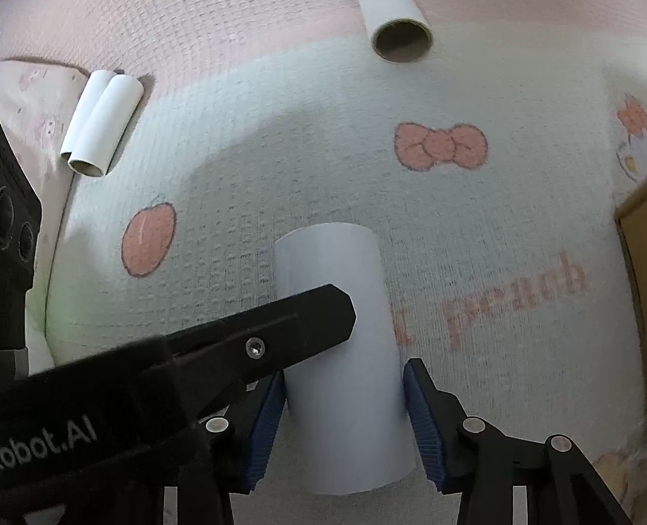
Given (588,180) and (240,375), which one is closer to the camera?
(240,375)

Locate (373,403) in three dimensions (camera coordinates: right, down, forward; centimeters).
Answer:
(1.7, 4.9, 9.7)

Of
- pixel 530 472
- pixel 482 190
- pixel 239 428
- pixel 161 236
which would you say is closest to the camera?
pixel 530 472

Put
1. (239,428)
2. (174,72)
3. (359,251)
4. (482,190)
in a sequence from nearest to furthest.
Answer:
1. (239,428)
2. (359,251)
3. (482,190)
4. (174,72)

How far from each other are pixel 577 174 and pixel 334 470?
0.204m

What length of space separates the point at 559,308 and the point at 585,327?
0.020m

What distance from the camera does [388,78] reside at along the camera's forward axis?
18.1cm

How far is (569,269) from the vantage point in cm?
12.3

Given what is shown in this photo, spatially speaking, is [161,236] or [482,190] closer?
[482,190]

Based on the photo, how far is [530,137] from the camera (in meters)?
0.149

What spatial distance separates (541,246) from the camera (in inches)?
5.13

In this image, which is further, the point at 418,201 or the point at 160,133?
the point at 160,133

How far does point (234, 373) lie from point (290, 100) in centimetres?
18.5

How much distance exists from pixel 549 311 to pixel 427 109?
13.7 cm

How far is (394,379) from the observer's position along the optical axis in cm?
10.4

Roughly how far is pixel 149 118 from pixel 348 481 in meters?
0.303

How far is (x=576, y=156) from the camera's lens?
0.138m

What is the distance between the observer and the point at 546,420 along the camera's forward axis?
105 mm

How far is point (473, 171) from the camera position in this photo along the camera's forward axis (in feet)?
0.495

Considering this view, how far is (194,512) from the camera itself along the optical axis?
1.63 inches

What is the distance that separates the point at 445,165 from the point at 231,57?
20.8 cm

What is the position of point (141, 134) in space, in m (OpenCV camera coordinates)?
(-0.163, -0.117, 0.224)

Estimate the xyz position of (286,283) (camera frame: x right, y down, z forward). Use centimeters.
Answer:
(-1.3, 0.8, 11.2)
